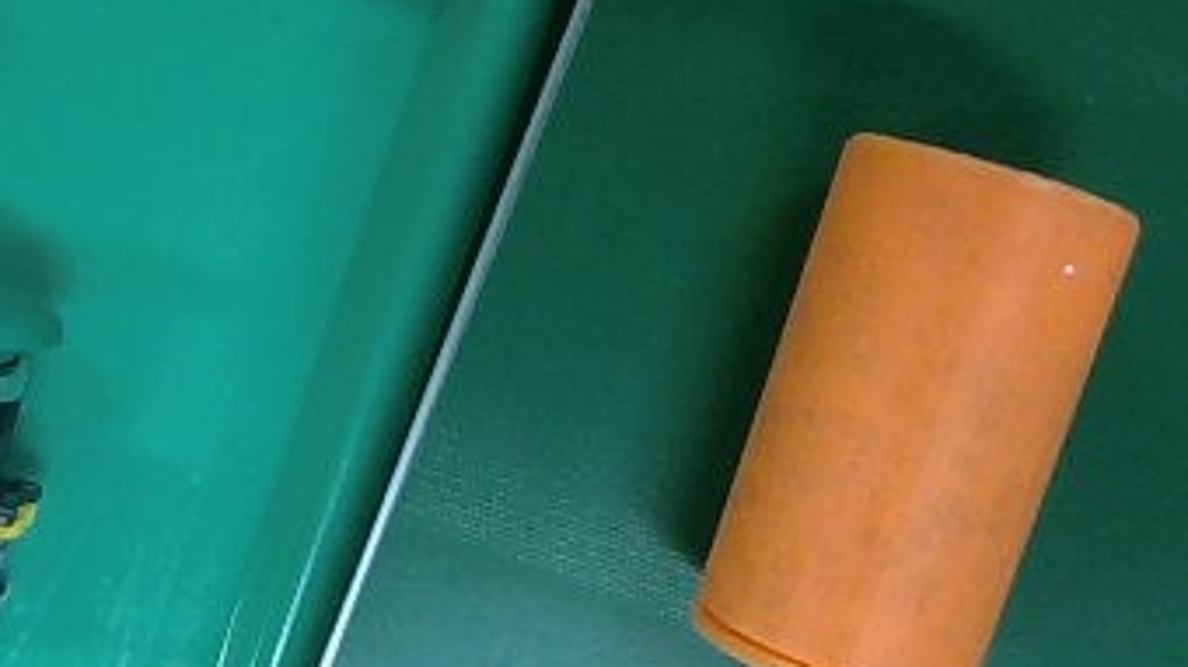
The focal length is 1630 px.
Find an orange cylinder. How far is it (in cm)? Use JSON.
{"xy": [959, 281], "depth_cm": 23.3}
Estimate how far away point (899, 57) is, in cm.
25.9
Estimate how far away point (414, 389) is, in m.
0.308
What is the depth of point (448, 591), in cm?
27.1
